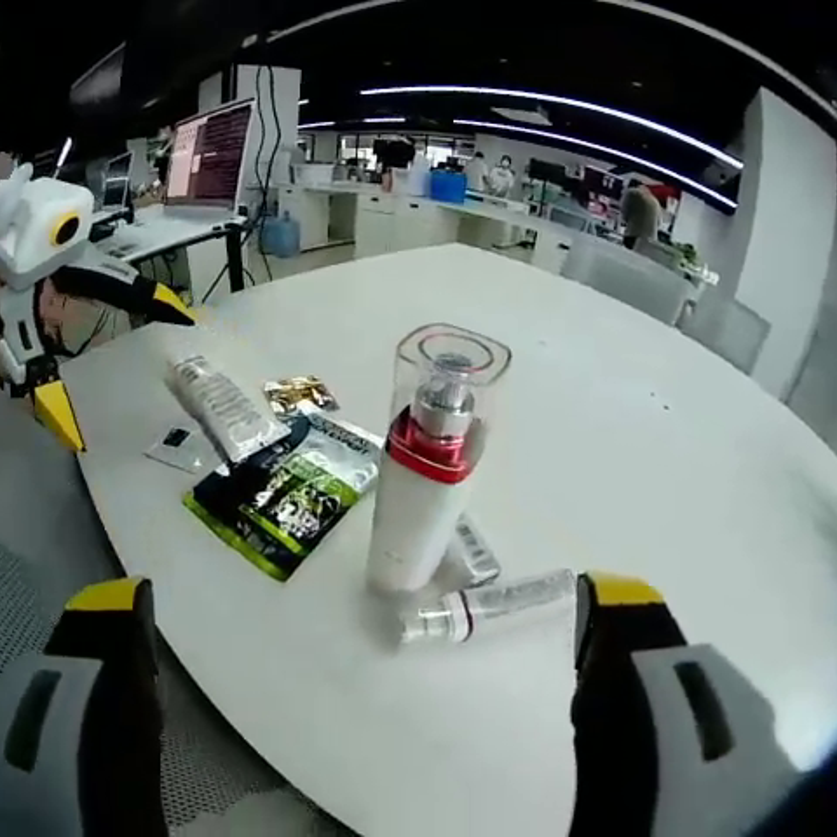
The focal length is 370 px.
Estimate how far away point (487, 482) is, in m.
0.297
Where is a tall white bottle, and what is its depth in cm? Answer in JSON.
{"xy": [426, 462], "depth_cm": 13.9}
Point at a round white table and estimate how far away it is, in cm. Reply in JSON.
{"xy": [632, 435], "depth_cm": 35.8}
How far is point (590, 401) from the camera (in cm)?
40.5
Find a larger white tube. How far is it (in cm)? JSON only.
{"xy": [217, 405], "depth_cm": 32.4}
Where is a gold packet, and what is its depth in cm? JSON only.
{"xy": [300, 394], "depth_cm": 37.5}
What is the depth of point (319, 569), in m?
0.228
